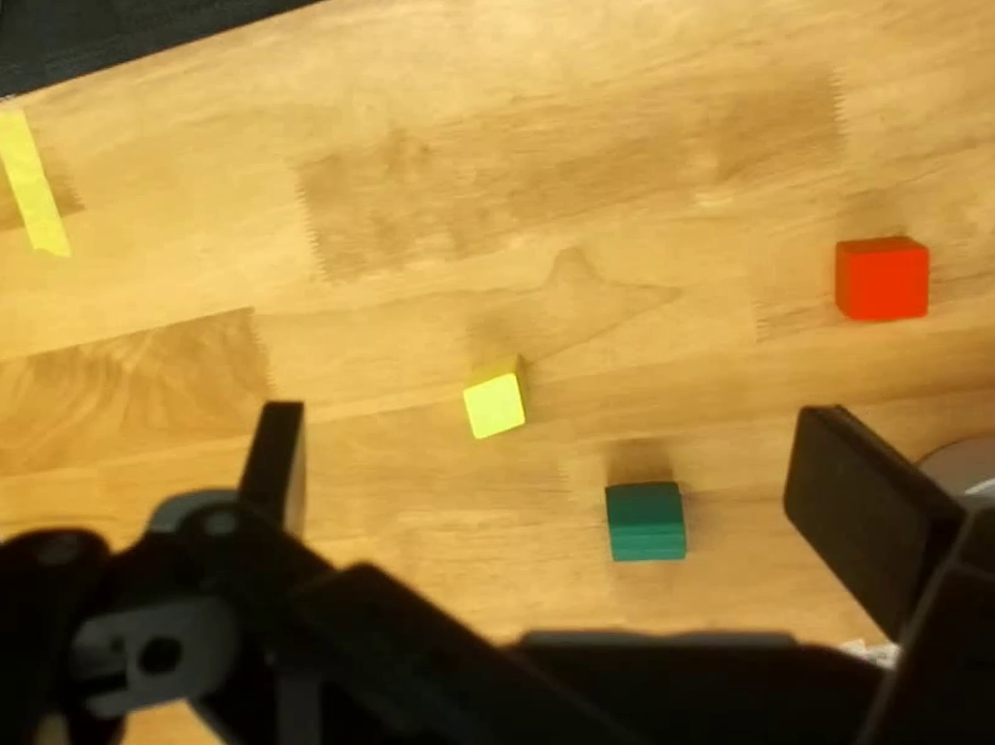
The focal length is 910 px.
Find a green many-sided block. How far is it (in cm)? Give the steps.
Pixel: (645, 502)
Edge pixels: (643, 484), (648, 559)
Size in the image = sqrt((648 - 643)**2 + (559 - 484)**2) = 75 px
Physical size ~ 3.9 cm
Depth = focal length * physical size / size in the image = 910 * 3.9 / 75 = 47.3 cm
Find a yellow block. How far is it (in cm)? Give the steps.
Pixel: (496, 407)
Edge pixels: (489, 370), (504, 431)
Size in the image = sqrt((504 - 489)**2 + (431 - 370)**2) = 63 px
Physical size ~ 3.4 cm
Depth = focal length * physical size / size in the image = 910 * 3.4 / 63 = 49.1 cm
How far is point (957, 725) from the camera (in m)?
0.07
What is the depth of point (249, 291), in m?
0.52
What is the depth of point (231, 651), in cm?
11.7
